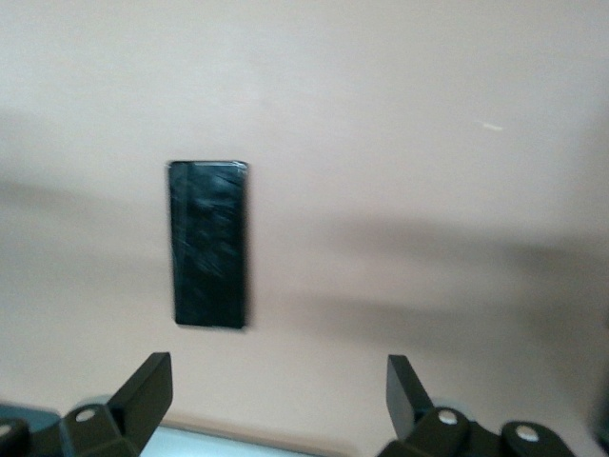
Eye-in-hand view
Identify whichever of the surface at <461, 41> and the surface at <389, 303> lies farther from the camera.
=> surface at <389, 303>
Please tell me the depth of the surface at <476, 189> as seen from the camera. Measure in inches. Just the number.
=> 11.8
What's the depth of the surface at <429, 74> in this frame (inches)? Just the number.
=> 11.4
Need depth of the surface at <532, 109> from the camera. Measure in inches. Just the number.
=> 11.2
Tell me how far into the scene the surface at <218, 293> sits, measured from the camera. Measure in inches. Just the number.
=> 13.7
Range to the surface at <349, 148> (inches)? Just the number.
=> 12.1
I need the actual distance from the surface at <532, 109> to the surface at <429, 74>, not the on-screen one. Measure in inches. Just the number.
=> 3.3
